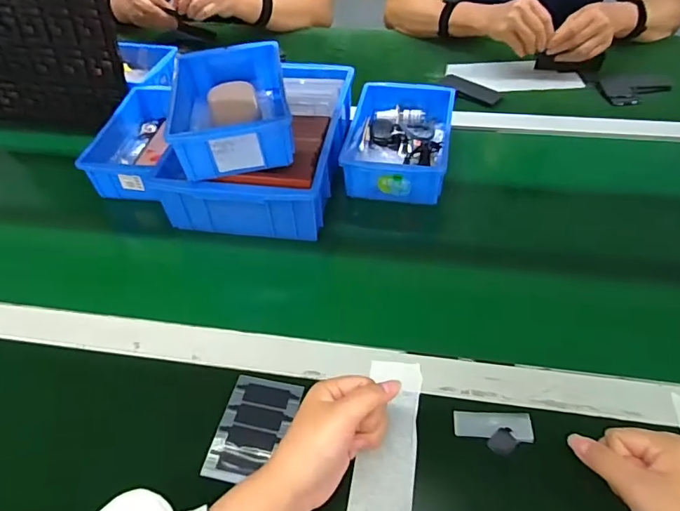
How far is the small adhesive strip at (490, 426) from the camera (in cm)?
42.9
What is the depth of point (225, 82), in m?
0.563
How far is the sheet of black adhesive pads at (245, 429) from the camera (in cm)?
43.9
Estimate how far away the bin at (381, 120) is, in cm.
67.9
